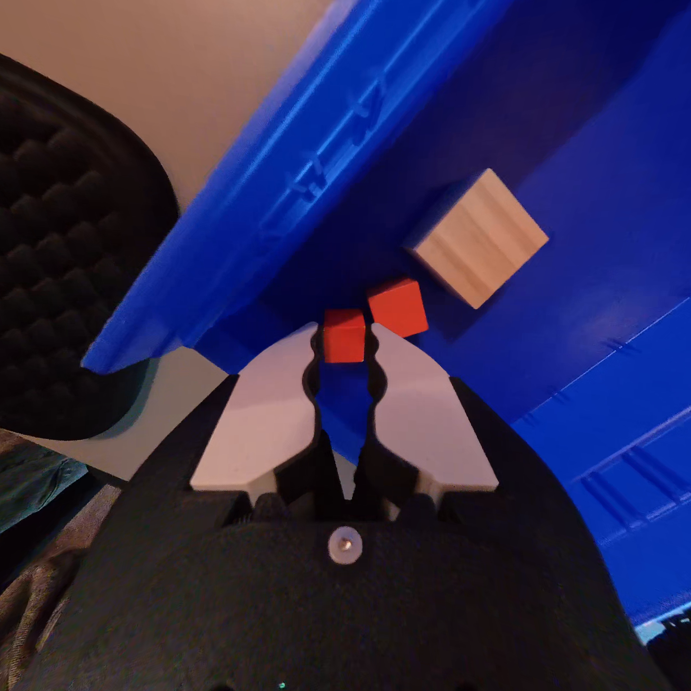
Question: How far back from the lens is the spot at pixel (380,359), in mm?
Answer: 102 mm

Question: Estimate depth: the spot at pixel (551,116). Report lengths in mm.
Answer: 135 mm

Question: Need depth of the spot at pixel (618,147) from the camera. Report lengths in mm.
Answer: 141 mm

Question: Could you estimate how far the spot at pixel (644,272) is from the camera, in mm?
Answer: 164 mm

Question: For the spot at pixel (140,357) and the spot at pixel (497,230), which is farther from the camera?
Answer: the spot at pixel (497,230)

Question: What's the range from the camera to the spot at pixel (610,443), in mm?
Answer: 156 mm

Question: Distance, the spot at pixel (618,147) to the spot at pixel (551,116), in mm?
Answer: 39 mm

